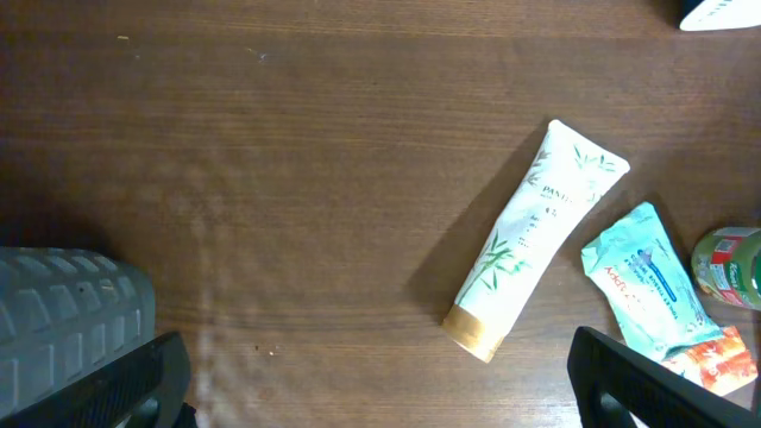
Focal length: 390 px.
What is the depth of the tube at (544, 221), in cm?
33.8
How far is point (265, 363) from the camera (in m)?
0.345
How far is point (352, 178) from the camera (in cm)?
35.0
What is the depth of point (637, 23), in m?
0.358
